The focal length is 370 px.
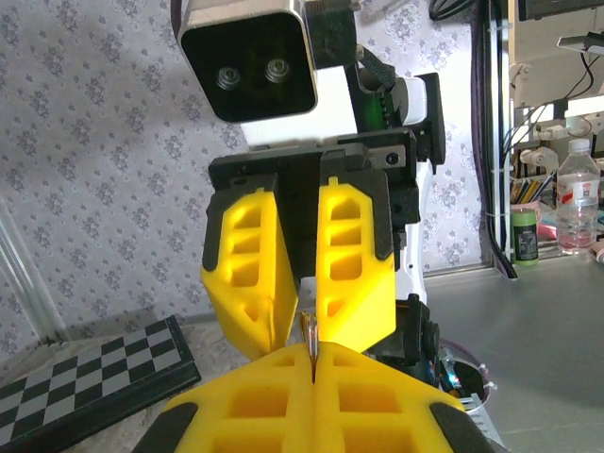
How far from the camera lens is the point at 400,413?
62 mm

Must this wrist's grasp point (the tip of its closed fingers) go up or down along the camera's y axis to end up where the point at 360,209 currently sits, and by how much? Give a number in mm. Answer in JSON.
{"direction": "up", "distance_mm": 41}

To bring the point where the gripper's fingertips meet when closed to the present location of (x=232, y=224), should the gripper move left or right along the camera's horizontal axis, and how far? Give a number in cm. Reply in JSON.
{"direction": "left", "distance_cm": 2.9}

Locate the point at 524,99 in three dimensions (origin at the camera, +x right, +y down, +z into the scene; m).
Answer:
(0.394, -0.231, 0.663)

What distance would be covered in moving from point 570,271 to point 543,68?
37.7 centimetres

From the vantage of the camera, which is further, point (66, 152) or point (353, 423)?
point (66, 152)

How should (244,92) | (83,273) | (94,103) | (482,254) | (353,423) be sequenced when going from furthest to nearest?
(83,273)
(482,254)
(94,103)
(244,92)
(353,423)

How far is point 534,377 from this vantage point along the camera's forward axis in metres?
0.489

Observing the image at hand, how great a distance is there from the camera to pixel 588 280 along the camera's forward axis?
65.9 centimetres

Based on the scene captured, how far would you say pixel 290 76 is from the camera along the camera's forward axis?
0.130 meters

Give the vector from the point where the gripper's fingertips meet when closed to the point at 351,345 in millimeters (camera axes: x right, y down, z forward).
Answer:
(12, 1, 20)

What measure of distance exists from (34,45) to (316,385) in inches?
34.26

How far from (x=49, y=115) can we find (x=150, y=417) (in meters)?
0.596

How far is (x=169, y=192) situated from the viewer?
2.506ft

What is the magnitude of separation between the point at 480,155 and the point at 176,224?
622mm

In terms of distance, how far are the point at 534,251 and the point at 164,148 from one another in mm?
760

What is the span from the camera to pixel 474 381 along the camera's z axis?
19.79 inches

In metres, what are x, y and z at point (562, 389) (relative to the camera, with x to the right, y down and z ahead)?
(0.323, 0.205, 0.462)

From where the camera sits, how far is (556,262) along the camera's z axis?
0.731 metres

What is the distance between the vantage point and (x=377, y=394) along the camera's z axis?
71mm

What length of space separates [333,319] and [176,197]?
71.9cm

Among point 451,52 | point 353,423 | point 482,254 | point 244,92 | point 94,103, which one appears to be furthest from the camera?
point 482,254

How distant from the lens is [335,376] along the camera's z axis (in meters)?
0.073

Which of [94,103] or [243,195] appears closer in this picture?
[243,195]

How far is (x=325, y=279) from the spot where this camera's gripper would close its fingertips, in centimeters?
3.1

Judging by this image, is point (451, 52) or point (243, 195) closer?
point (243, 195)

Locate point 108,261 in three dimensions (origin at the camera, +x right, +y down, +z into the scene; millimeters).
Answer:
(-444, 78, 822)
